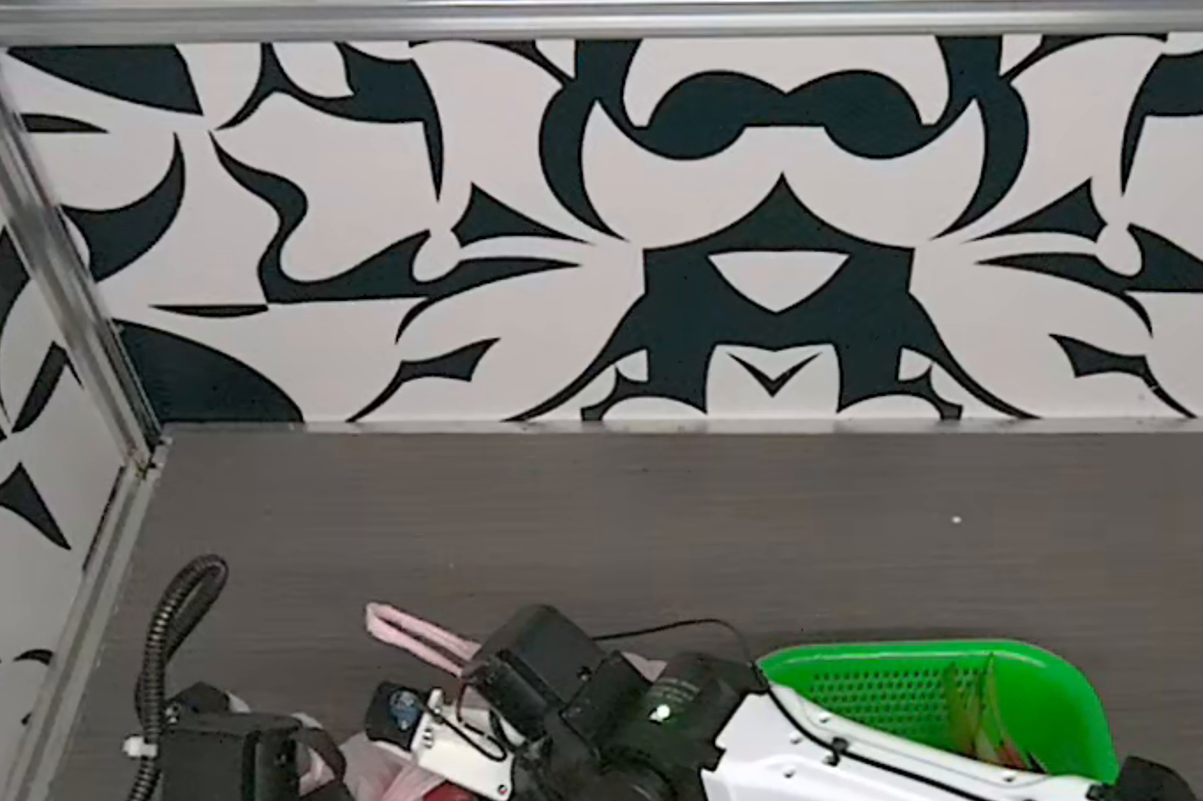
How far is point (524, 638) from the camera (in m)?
0.69
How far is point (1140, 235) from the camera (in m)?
1.15
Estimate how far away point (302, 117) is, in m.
1.04
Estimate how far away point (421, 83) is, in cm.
102.5
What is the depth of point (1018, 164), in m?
1.09
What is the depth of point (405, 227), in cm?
112.8
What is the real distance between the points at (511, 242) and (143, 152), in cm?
29.5
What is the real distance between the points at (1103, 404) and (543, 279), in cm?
54.1
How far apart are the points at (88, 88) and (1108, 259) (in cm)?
84.2
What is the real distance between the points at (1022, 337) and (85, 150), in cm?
80.5
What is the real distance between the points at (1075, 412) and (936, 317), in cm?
18.6
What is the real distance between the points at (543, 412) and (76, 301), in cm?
41.2
